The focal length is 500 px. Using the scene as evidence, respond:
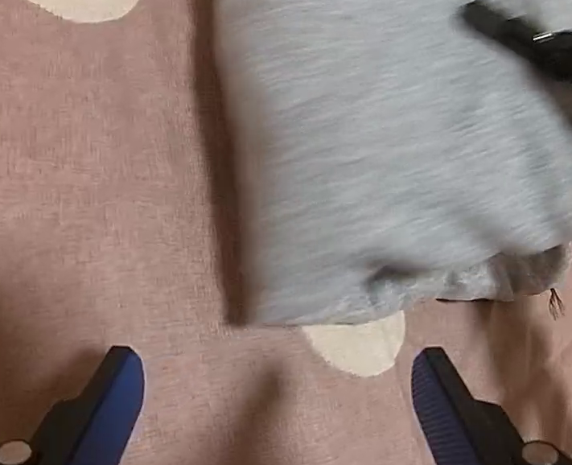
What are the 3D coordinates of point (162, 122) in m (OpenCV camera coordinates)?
(-0.045, -0.040, 0.174)

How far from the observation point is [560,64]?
0.561 ft

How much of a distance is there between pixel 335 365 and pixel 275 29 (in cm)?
12.1

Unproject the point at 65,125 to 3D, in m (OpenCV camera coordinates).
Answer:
(-0.073, -0.035, 0.149)

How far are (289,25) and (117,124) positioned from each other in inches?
2.69

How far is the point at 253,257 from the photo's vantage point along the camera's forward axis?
0.158m

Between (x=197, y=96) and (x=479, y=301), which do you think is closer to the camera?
(x=197, y=96)

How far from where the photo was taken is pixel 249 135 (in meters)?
0.160

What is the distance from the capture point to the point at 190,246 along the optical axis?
161mm

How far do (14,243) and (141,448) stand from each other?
0.222 ft

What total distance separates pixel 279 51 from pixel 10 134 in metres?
0.092

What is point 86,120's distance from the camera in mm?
155

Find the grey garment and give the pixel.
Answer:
[388, 91]

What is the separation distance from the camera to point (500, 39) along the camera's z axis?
0.180 m

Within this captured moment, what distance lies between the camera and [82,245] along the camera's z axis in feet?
0.451

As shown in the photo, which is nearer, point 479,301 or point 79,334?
point 79,334

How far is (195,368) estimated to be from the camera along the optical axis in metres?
0.144
